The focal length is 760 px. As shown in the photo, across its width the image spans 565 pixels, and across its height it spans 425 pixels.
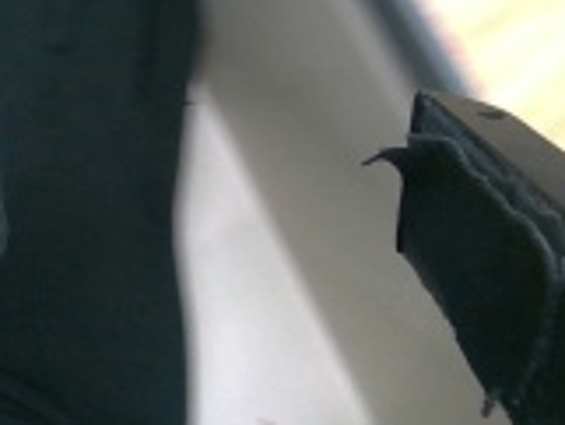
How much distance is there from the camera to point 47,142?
20.6 centimetres

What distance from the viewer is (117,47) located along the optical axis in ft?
0.726

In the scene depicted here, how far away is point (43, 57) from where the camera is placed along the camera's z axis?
0.695ft

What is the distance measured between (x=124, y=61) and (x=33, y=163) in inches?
1.67

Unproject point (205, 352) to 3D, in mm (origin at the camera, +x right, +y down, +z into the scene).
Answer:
(-22, 39, 214)

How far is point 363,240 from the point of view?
0.203 m

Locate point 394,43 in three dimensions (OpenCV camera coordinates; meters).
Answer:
(0.023, -0.036, 0.165)

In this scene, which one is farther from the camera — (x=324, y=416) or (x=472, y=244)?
(x=324, y=416)

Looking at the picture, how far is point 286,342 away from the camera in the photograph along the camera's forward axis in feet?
0.736

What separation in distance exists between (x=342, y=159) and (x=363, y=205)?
0.042 ft

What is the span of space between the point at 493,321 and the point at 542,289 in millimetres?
10

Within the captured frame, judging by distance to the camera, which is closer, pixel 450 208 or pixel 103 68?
pixel 450 208

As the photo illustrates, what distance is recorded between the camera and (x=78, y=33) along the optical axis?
0.712 feet

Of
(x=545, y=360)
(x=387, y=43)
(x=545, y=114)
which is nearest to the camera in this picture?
(x=545, y=360)

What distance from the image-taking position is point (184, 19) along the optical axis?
0.227 m

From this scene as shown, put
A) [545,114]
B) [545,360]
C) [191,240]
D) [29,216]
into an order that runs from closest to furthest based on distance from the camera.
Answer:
[545,360]
[29,216]
[191,240]
[545,114]

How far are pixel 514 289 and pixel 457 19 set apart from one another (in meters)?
0.219

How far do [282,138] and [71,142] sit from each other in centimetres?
5.9

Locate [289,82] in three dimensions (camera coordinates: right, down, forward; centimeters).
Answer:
(0.1, -3.4, 20.0)

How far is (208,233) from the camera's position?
22.4 cm

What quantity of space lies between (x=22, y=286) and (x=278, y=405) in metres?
0.079

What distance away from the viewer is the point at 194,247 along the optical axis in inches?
8.73

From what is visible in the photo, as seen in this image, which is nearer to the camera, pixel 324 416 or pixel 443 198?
pixel 443 198
